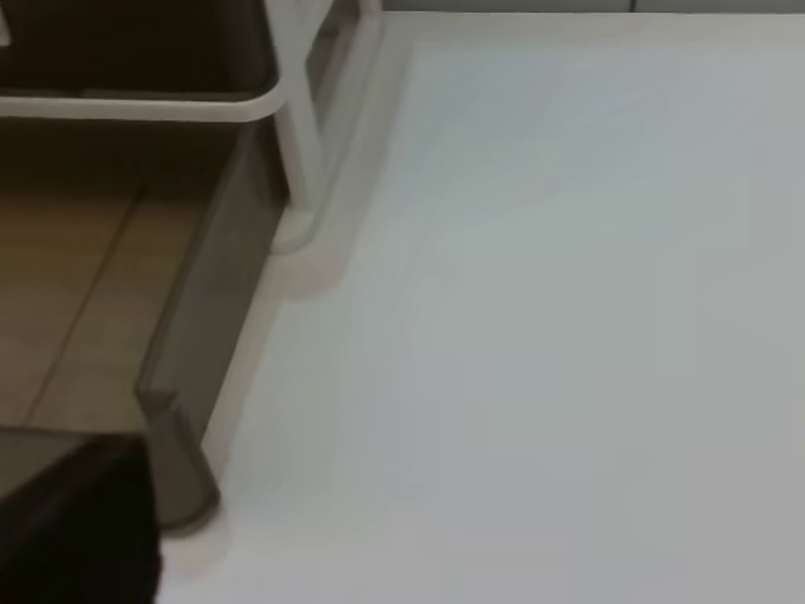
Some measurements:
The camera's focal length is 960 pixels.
Question: what's the forward distance to the bottom drawer at <129, 232> from the fingertips along the gripper's pointing direction
Tell me briefly.
Answer: The bottom drawer at <129, 232>: 14.5 inches.

Question: The bottom drawer at <129, 232> — left of the gripper or not?
Answer: yes

